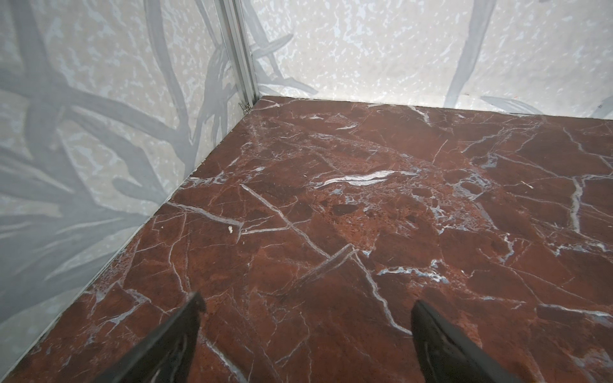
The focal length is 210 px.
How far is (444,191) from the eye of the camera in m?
0.238

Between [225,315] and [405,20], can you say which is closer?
[225,315]

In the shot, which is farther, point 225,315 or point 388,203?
point 388,203

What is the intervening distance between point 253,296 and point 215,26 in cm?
40.8

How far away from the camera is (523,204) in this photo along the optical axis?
219mm

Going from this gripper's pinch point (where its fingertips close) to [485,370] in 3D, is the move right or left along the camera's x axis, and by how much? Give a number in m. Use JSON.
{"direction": "right", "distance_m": 0.050}

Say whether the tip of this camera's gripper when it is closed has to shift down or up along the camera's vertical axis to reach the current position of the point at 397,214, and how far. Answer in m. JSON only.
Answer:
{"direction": "up", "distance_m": 0.028}

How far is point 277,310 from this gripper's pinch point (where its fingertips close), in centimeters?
8.8

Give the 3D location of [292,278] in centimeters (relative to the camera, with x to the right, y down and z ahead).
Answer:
(-1.1, 7.2, 18.7)

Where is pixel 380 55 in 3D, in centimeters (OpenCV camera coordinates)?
(12.8, -21.5, 36.7)

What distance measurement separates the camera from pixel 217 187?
0.269 m

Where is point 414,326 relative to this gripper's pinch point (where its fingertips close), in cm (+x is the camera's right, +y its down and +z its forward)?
(4.7, 0.3, -0.3)

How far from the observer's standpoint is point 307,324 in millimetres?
163

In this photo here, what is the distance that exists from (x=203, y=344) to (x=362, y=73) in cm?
42.6

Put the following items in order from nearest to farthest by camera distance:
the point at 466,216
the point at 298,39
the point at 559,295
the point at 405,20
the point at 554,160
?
the point at 559,295, the point at 466,216, the point at 554,160, the point at 405,20, the point at 298,39

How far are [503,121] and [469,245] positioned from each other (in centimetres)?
23.6

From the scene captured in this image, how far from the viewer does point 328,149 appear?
304 mm

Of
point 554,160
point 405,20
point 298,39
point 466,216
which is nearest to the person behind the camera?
point 466,216

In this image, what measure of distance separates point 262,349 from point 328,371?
0.048 metres

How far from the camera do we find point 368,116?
1.156ft

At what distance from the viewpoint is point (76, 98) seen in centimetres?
21.7

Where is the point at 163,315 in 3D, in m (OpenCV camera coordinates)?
(-0.115, 0.095, 0.174)

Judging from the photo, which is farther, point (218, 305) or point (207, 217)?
point (207, 217)

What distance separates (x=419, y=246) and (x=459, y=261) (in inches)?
1.26

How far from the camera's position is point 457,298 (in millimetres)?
167

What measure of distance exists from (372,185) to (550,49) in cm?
32.6

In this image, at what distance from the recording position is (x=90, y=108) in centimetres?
22.9
